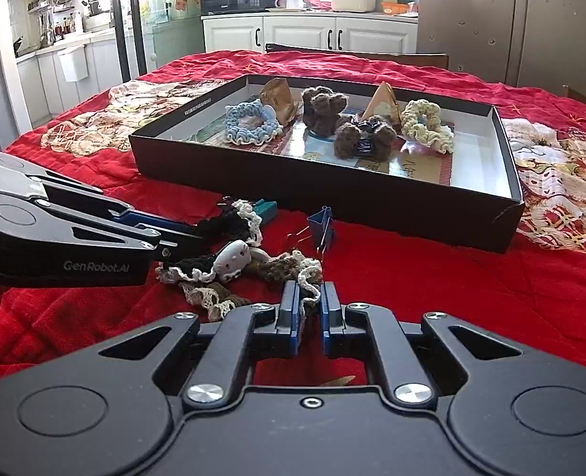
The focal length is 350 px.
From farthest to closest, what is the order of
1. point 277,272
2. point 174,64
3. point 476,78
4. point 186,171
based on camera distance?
1. point 174,64
2. point 476,78
3. point 186,171
4. point 277,272

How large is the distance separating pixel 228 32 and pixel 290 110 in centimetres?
193.0

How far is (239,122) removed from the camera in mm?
352

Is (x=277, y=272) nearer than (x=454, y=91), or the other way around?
(x=277, y=272)

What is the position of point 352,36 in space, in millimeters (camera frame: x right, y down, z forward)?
(305, -1057, 1631)

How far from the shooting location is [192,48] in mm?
2083

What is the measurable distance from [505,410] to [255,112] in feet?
1.173

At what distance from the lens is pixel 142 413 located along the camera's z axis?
0.051 metres

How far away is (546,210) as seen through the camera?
9.39 inches

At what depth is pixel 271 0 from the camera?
1.796m

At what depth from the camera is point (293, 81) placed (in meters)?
0.416

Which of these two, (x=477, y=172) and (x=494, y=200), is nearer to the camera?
(x=494, y=200)

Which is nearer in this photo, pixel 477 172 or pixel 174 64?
pixel 477 172

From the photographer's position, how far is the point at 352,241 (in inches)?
8.95

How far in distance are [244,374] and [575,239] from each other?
0.863 feet

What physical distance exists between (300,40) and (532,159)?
178.7 cm

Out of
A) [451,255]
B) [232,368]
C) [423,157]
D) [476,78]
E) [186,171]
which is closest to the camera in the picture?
[232,368]

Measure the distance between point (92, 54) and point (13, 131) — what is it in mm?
1548

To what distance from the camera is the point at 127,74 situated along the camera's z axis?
170.4 centimetres

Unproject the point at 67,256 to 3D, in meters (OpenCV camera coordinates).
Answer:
(-0.084, 0.009, 0.112)

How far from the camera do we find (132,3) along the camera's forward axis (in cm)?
148.9

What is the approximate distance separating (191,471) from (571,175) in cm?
40.6

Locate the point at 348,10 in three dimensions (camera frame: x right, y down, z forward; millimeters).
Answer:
(293, -1237, 1628)
